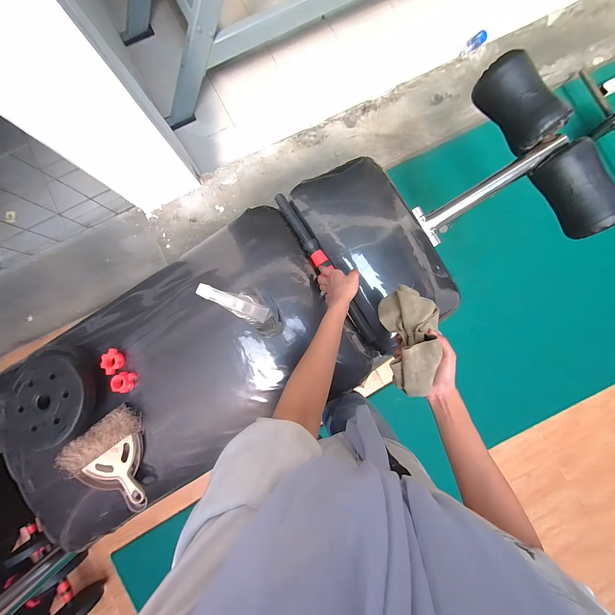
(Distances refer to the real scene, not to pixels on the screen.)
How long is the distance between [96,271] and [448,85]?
6.149 feet

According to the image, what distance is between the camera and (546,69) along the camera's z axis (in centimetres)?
120.6

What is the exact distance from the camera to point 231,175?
1.222 metres

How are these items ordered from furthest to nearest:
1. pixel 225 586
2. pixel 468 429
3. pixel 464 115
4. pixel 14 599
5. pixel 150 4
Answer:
pixel 150 4
pixel 464 115
pixel 14 599
pixel 468 429
pixel 225 586

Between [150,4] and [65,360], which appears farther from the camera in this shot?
[150,4]

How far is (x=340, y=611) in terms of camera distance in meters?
0.130

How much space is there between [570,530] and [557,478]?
8.75 inches

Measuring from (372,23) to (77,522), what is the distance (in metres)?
2.603

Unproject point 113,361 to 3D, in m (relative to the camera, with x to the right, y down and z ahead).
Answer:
(-0.402, 0.112, 0.550)

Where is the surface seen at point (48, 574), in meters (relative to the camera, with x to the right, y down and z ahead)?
(-0.587, 0.607, 0.602)

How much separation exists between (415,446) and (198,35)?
2041 millimetres

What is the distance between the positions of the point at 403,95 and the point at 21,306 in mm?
2004

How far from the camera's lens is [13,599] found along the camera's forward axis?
55.3 centimetres

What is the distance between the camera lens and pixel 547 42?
1.197 metres

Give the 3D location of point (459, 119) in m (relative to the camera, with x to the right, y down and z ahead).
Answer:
(0.700, -0.866, 1.219)

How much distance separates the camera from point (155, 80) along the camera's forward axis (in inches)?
67.83

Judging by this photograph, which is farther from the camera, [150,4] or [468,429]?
[150,4]

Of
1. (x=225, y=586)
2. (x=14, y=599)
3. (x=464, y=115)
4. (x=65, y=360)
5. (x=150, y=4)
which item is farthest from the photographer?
(x=150, y=4)

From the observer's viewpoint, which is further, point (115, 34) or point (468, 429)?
point (115, 34)

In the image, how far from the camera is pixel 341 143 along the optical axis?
123.0 centimetres

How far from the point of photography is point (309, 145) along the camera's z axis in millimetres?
1234

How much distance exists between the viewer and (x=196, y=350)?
1.840ft

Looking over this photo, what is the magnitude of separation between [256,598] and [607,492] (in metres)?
1.933
